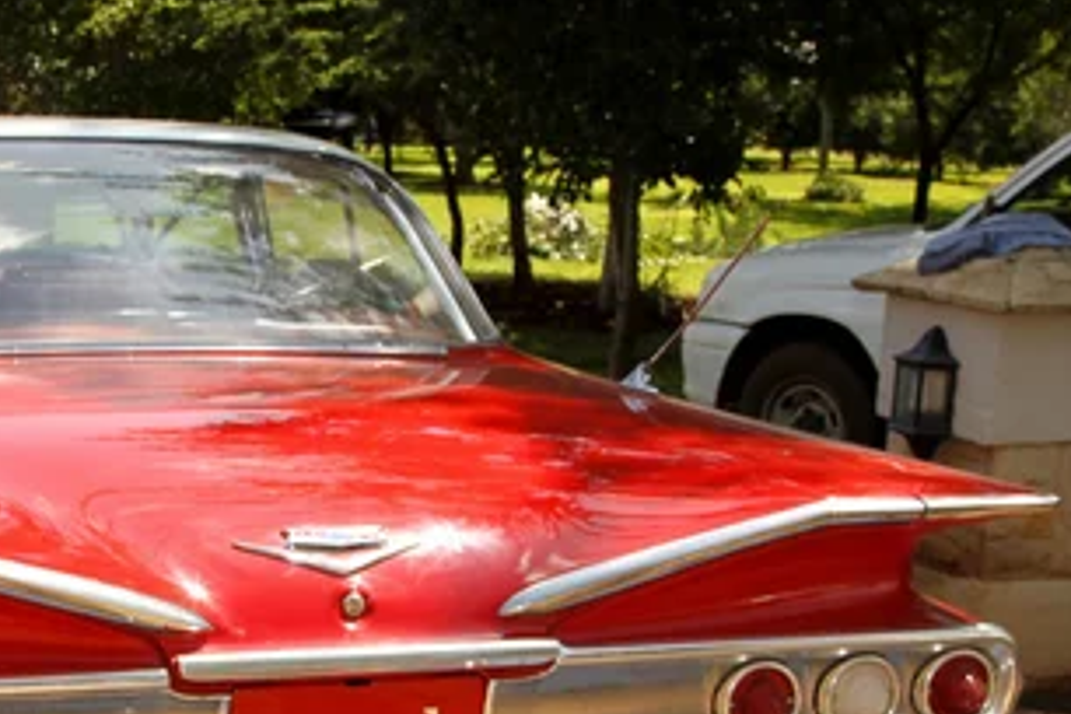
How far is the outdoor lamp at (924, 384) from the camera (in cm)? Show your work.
Edges: (932, 326), (922, 459)
Actual size ~ 39.2 cm
Apparent size = sqrt((932 - 922)**2 + (459 - 326)**2) = 133 px
Focal length ~ 2470 px
Depth = focal length * actual size / apparent size = 2470 * 39.2 / 133 = 728.0 cm
